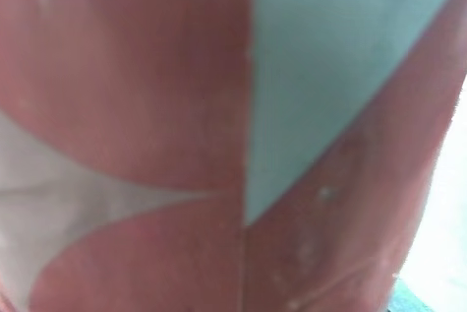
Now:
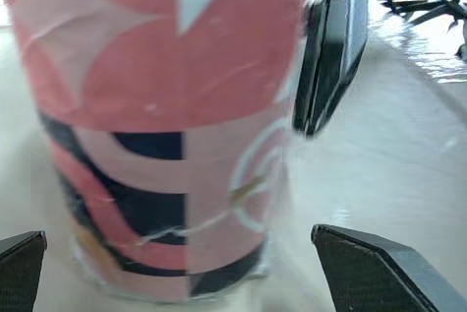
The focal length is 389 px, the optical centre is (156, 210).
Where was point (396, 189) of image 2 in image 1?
out of view
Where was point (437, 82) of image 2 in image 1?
out of view
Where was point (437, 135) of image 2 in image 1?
out of view
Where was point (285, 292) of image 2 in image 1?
out of view
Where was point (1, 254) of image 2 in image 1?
on the gripper
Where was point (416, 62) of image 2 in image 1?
out of view
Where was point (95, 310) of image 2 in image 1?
out of view
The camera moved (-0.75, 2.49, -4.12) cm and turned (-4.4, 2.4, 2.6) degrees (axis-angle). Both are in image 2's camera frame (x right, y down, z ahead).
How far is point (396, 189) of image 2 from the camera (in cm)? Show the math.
Match in image 1: out of view, so can't triangulate
Depth ≈ 13.2 cm
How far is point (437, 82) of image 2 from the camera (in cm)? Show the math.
Match in image 1: out of view, so can't triangulate
Depth ≈ 18.9 cm
